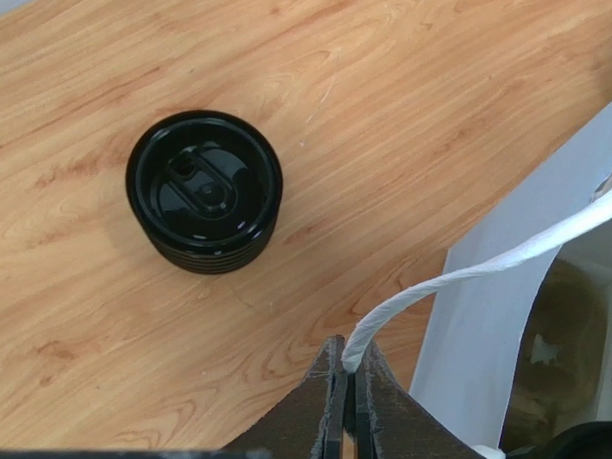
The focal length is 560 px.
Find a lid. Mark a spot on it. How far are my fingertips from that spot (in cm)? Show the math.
Where the fingertips would meet: pixel (350, 354), depth: about 14.9 cm
Lid: pixel (203, 176), depth: about 34.3 cm
Ahead = object depth - fingertip depth = 34.3 - 14.9 = 19.4 cm
Right of the fingertips: about -9.2 cm
Down from the fingertips: about -8.5 cm
Distance = sqrt(ahead^2 + right^2 + down^2) = sqrt(19.4^2 + (-9.2)^2 + (-8.5)^2) = 23.1 cm
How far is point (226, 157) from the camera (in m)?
0.351
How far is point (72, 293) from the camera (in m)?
0.379
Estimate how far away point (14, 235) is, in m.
0.381
